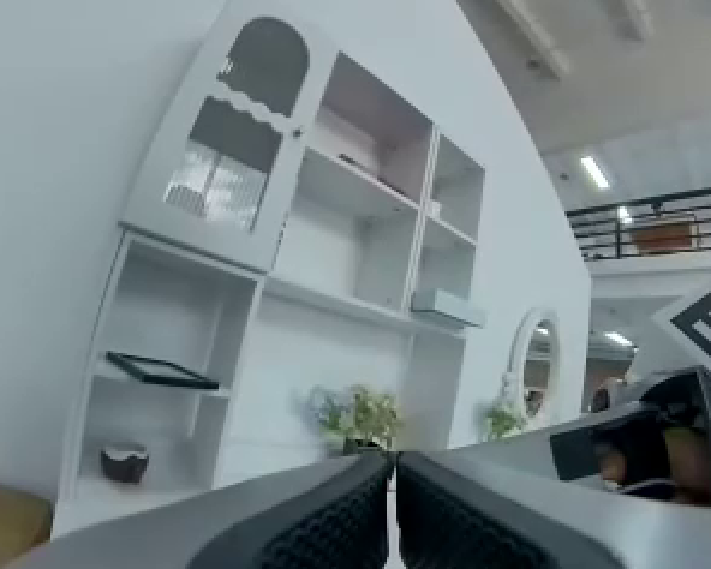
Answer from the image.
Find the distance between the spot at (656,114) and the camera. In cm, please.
400.2 centimeters

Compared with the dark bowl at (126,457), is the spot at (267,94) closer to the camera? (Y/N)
N

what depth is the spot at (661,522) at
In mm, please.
52 millimeters

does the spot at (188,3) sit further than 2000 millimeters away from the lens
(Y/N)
N

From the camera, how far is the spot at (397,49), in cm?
141.8 centimeters

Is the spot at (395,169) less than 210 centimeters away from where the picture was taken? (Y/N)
Y

